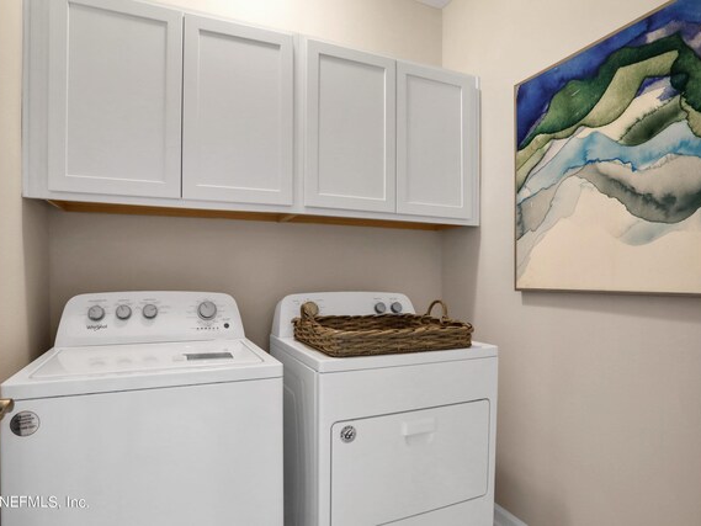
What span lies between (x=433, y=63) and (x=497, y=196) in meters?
0.92

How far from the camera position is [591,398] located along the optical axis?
5.05ft

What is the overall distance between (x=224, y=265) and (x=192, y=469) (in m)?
0.97

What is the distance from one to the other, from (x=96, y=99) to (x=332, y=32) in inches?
47.3

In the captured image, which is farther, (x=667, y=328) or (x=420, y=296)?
(x=420, y=296)

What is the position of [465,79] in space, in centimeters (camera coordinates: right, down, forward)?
(56, -90, 204)

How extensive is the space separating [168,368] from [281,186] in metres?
0.82

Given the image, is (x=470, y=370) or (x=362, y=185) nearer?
(x=470, y=370)

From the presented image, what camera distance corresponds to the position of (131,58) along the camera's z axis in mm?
1442

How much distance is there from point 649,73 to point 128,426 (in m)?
1.87

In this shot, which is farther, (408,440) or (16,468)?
(408,440)

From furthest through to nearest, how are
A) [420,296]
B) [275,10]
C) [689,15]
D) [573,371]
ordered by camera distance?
[420,296] → [275,10] → [573,371] → [689,15]

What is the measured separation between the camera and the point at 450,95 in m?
2.01

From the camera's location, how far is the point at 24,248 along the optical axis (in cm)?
133

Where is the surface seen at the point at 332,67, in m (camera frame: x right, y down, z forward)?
(-0.08, -0.83, 1.75)

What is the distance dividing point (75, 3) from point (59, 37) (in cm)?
14

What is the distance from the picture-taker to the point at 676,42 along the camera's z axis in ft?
4.17

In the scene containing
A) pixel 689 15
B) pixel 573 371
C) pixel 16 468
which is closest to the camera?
pixel 16 468

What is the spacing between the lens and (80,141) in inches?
54.5

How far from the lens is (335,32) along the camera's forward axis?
2.09 meters

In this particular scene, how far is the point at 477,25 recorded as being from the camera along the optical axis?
2.10 m

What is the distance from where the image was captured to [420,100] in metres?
1.94

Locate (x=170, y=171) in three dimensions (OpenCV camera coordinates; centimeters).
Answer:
(-66, -33, 149)
